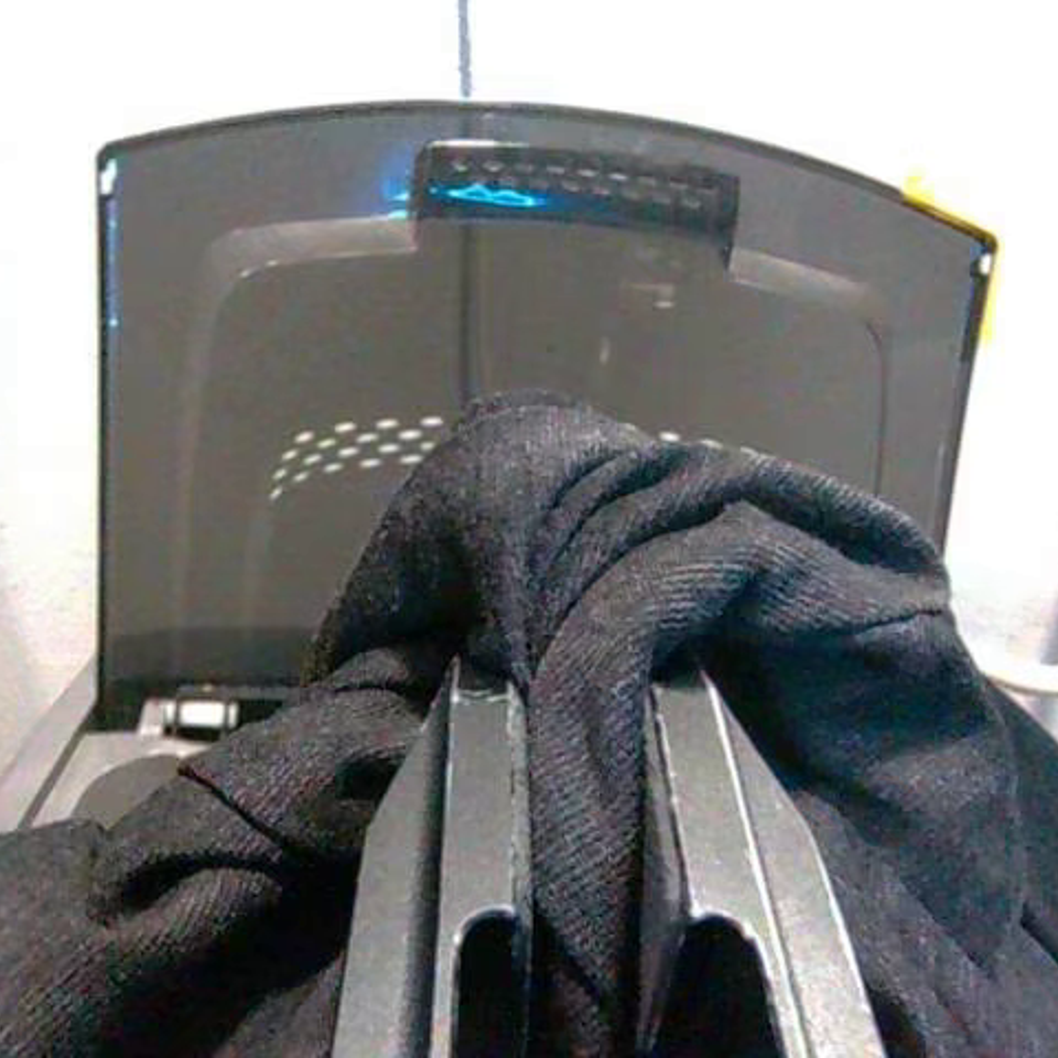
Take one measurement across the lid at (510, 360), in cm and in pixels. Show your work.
Actual size ≈ 39.8 cm
Edge pixels: (104, 428), (984, 282)
Size in pixels = √((984 − 104)² + (428 − 282)²) = 892 px
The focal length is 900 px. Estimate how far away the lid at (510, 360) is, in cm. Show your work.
Distance from the camera = focal length × actual size ÷ size in pixels = 900 × 39.8 ÷ 892 = 40.2 cm
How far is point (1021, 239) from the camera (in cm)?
59.9
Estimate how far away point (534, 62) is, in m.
0.527
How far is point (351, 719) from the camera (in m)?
0.097
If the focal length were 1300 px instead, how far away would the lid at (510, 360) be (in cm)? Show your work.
Distance from the camera = focal length × actual size ÷ size in pixels = 1300 × 39.8 ÷ 892 = 58.0 cm
